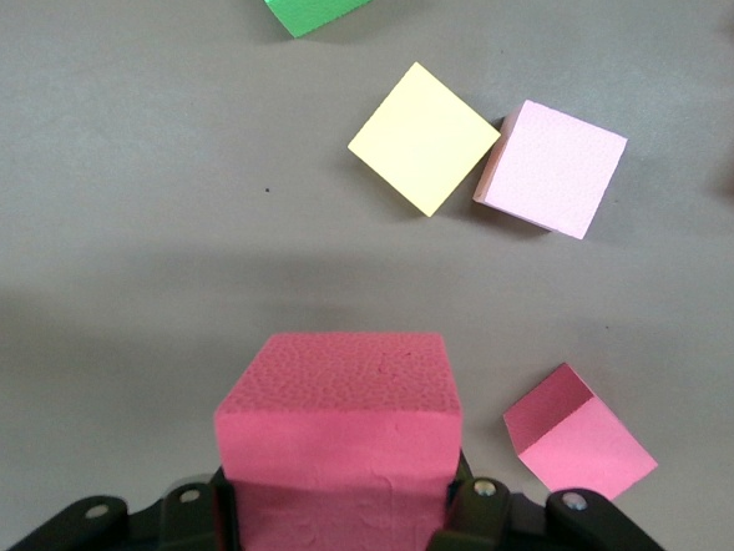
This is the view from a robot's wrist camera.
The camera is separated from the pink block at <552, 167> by 10.2 in.
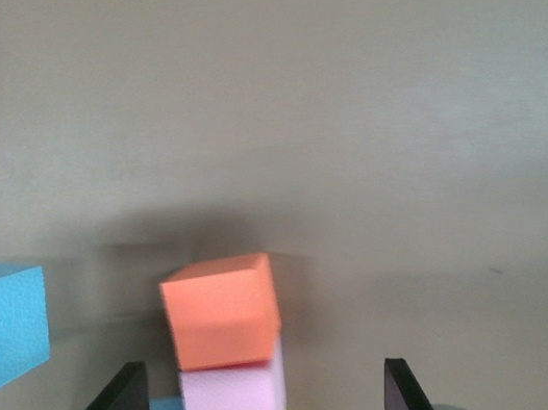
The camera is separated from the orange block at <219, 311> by 10.0 in.
